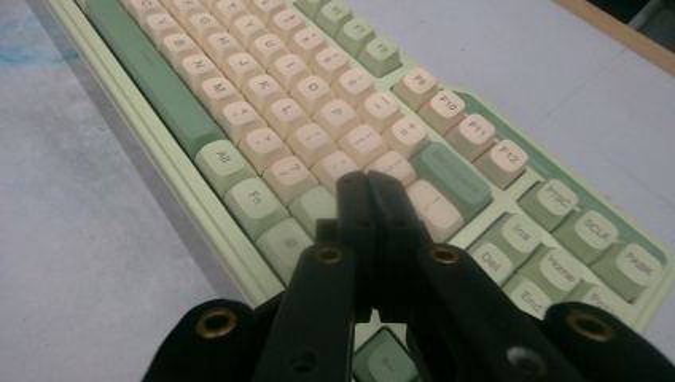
Find the true width of one of the keys. Use centimeters.
=> About 1.7 cm
Where along the depth axis is the keys, counting from the camera? Use centimeters.
=> About 15.2 cm
